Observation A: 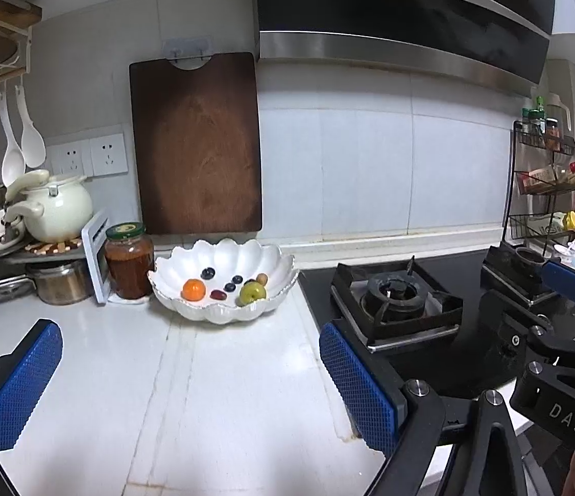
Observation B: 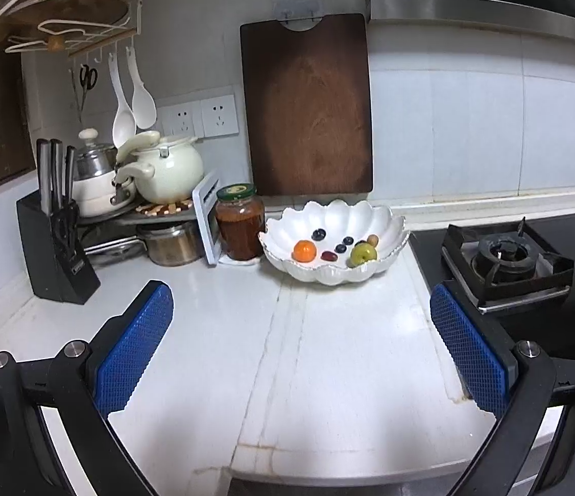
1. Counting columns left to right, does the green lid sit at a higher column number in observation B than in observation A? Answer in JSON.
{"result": "yes"}
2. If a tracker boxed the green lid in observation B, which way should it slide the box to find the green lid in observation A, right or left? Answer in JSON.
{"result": "left"}
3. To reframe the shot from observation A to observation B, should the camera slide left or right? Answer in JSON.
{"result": "left"}
